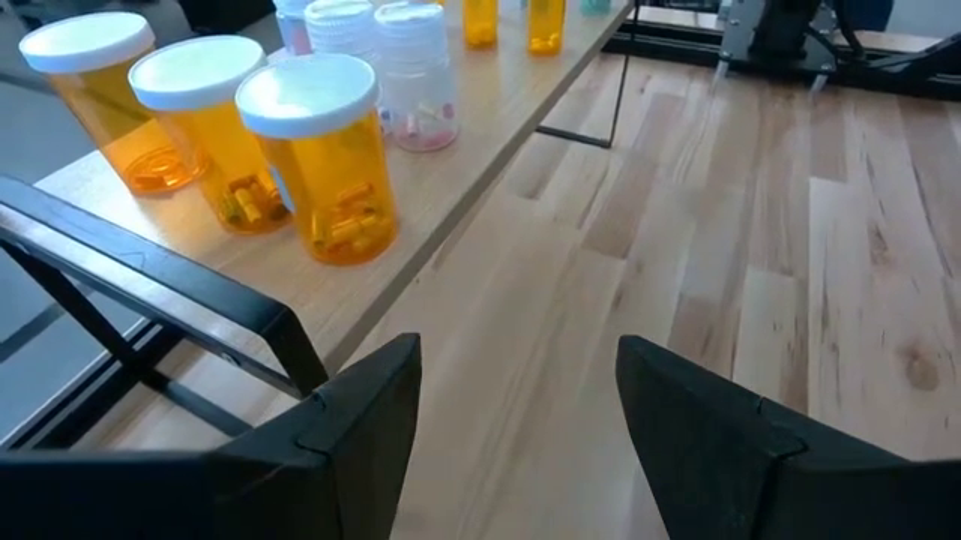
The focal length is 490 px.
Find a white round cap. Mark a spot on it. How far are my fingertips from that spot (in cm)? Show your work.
Where the fingertips would meet: at (529, 359), depth ~ 11.0 cm
White round cap: at (188, 75), depth ~ 16.2 cm
Forward = object depth - fingertip depth = 16.2 - 11.0 = 5.2 cm
Right of the fingertips ~ -10.9 cm
Down from the fingertips ~ -8.6 cm
Total distance = sqrt(forward**2 + right**2 + down**2) = sqrt(5.2**2 + (-10.9)**2 + (-8.6)**2) = 14.8 cm
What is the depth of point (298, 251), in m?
0.20
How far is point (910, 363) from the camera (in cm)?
31.6
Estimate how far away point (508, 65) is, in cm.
31.1
